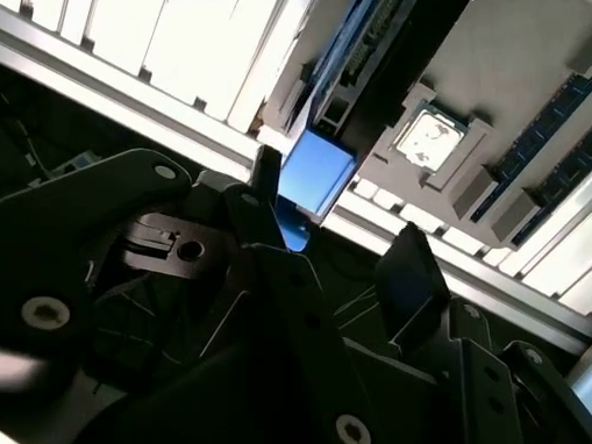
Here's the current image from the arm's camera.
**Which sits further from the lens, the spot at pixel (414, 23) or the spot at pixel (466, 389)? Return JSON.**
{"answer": "spot at pixel (414, 23)"}

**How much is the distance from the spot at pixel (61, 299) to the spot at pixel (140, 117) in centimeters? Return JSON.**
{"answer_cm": 27.7}

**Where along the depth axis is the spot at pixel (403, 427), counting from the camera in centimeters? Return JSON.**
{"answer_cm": 7.6}

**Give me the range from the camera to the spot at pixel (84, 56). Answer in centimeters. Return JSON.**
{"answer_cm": 30.1}

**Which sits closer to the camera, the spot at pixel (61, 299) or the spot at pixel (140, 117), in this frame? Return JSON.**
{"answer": "spot at pixel (61, 299)"}

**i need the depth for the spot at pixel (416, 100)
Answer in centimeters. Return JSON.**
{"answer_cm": 28.5}

